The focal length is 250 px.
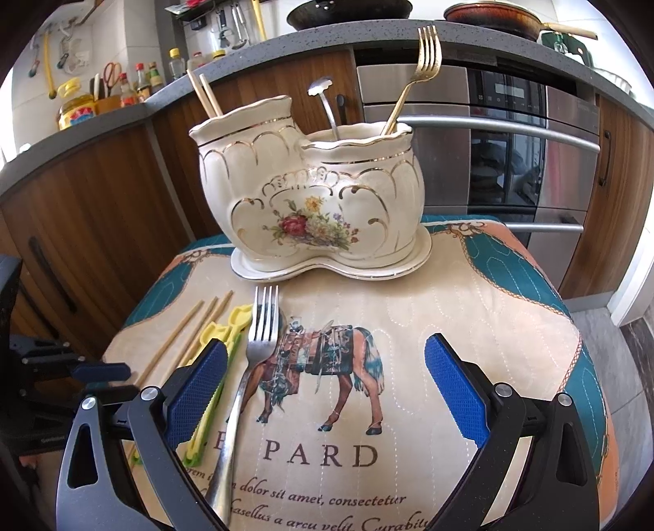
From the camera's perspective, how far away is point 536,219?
435 millimetres

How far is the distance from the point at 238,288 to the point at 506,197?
0.54 meters

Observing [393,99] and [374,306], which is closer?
[374,306]

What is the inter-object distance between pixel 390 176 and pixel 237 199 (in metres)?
0.10

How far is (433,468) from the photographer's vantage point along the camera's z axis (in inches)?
3.45

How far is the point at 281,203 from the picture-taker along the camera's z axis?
16.5 centimetres

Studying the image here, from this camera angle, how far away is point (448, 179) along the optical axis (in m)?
0.43

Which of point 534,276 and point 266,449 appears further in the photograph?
point 534,276

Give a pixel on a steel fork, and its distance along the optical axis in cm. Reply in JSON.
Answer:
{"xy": [261, 340], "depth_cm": 17.9}

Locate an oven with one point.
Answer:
(511, 134)

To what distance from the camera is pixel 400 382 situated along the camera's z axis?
13.3 centimetres

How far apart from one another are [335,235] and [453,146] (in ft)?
1.23

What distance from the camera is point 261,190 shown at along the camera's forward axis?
0.16m

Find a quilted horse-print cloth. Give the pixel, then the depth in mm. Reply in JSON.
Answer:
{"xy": [470, 311], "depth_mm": 161}

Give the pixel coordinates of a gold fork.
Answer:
[413, 73]

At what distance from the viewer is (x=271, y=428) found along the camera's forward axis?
0.12m

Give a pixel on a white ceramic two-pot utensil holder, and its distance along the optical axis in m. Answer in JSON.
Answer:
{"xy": [311, 191], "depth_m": 0.159}

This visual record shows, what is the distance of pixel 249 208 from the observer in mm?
164

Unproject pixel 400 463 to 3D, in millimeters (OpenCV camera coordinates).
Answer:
(37, 98, 95)

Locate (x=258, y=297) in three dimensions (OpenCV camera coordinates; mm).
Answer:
(-61, 24, 216)

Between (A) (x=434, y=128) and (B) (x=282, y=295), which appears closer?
(B) (x=282, y=295)

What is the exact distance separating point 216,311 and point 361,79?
0.42 m
